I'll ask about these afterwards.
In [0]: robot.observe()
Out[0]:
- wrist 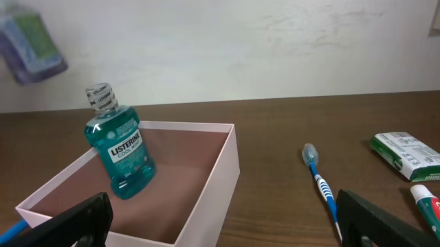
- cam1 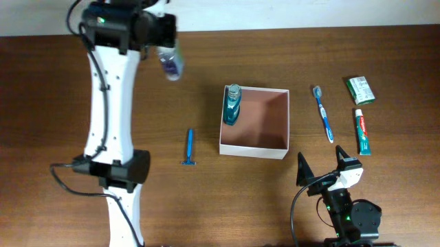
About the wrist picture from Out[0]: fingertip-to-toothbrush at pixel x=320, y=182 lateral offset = right 14.1cm
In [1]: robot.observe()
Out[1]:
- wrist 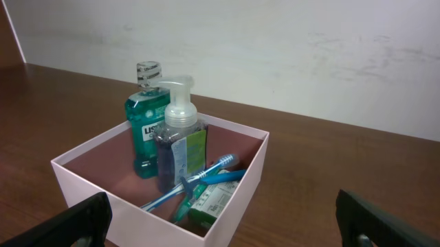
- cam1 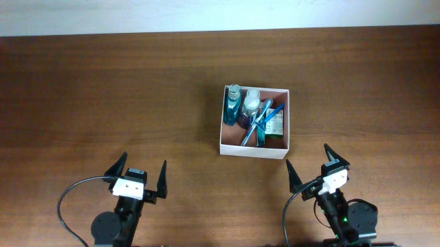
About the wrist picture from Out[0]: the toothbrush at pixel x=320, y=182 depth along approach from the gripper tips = 17.7cm
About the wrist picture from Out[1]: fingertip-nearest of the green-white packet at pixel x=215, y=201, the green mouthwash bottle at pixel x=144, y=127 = the green-white packet
